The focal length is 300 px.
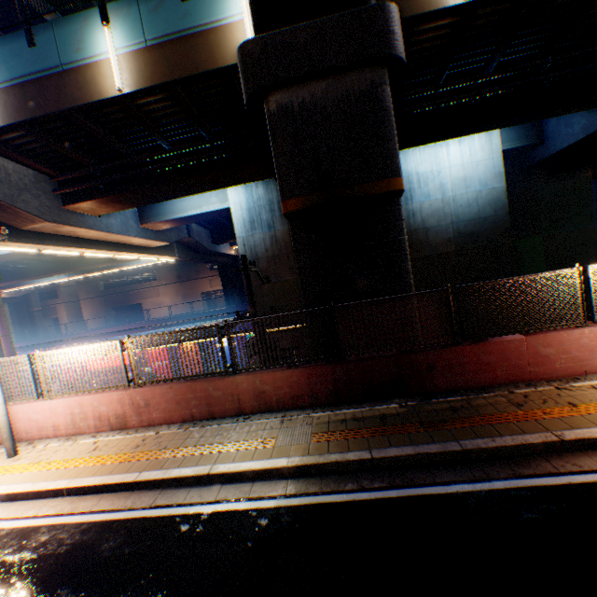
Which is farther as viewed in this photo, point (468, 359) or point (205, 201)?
point (205, 201)

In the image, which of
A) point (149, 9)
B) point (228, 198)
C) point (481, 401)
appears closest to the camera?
point (481, 401)

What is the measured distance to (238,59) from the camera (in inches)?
316

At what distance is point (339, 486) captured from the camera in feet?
14.8

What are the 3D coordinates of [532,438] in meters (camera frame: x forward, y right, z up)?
(4.52, 3.54, -2.13)

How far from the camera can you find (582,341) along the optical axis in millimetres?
6062

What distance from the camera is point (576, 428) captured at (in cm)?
458

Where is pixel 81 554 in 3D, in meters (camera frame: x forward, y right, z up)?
(4.08, -2.96, -3.50)

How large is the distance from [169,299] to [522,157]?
51741 mm

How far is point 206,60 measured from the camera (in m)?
8.66

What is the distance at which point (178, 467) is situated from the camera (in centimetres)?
538

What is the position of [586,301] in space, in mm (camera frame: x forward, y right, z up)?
(18219, 17564, -199)

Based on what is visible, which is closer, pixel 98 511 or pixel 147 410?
pixel 98 511

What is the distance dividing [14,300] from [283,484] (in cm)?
5490

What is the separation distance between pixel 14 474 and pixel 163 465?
3467 mm

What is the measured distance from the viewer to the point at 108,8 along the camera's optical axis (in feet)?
28.8

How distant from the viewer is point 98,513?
485 cm

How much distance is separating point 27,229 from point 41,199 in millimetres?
1595

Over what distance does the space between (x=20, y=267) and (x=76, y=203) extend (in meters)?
27.8

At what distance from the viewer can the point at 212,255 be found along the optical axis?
3269 cm

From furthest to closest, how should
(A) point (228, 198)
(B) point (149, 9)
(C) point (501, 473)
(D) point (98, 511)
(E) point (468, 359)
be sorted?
1. (A) point (228, 198)
2. (B) point (149, 9)
3. (E) point (468, 359)
4. (D) point (98, 511)
5. (C) point (501, 473)

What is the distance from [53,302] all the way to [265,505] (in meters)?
68.3

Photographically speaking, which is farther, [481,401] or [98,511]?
[481,401]
